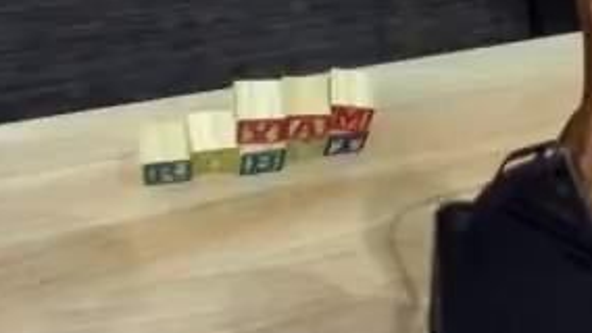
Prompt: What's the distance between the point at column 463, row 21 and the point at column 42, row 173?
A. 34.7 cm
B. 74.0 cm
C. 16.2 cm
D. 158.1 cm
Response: D

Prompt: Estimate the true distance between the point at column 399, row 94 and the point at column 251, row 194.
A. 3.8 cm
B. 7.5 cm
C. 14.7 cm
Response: C

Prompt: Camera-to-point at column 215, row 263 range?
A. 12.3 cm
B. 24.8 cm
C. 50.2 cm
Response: C

